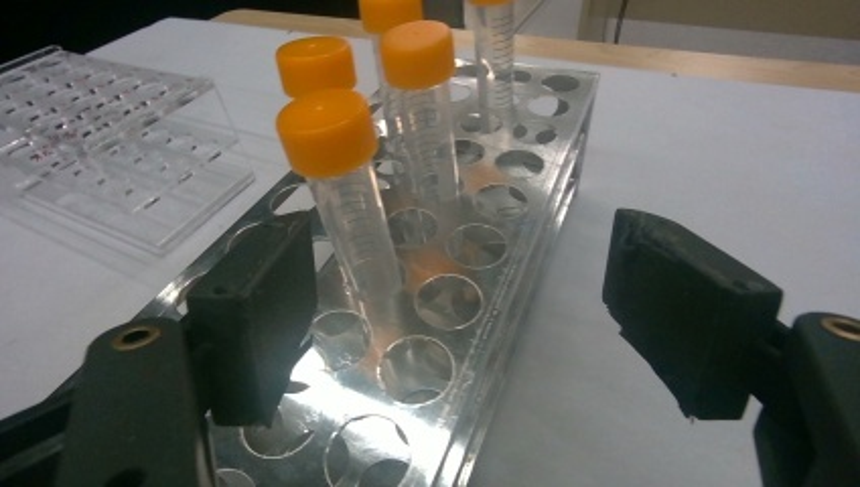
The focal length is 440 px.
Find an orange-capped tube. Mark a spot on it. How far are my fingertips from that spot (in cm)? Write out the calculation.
Where the fingertips would meet: pixel (464, 269), depth ≈ 11.2 cm
Orange-capped tube: pixel (315, 57), depth ≈ 11.5 cm
Ahead = object depth − fingertip depth = 11.5 − 11.2 = 0.3 cm
Right of the fingertips ≈ -3.9 cm
Down from the fingertips ≈ -5.5 cm
Distance = √(ahead² + right² + down²) = √(0.3² + (-3.9)² + (-5.5)²) = 6.7 cm
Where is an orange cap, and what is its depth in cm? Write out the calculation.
Position in the image: (327, 132)
Edge pixels: (286, 149), (369, 116)
Size in the image = √((369 − 286)² + (149 − 116)²) = 89 px
True size ≈ 1.9 cm
Distance from the camera = focal length × true size ÷ size in the image = 440 × 1.9 ÷ 89 = 9.4 cm
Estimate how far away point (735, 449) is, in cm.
16.0
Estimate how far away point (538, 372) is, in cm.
18.7
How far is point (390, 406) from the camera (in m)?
0.107
